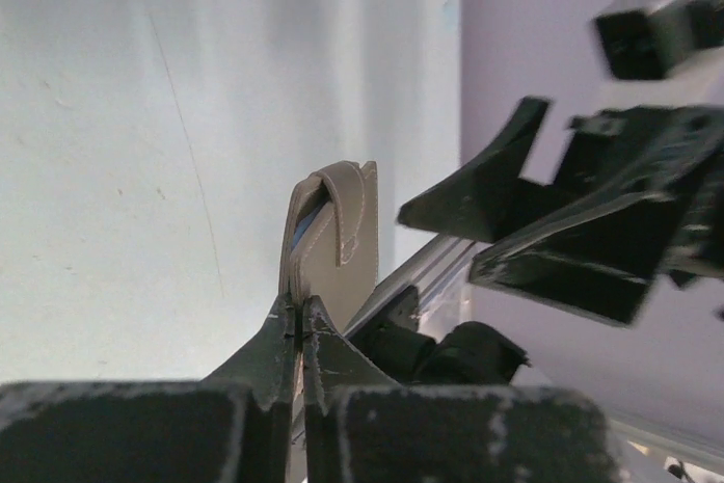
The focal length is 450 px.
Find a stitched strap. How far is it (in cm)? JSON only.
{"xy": [341, 176], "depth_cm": 16.3}
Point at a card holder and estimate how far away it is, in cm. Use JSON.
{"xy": [329, 262], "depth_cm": 15.9}
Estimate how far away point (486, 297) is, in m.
0.74
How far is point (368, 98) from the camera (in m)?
0.43
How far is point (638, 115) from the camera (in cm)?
22.8
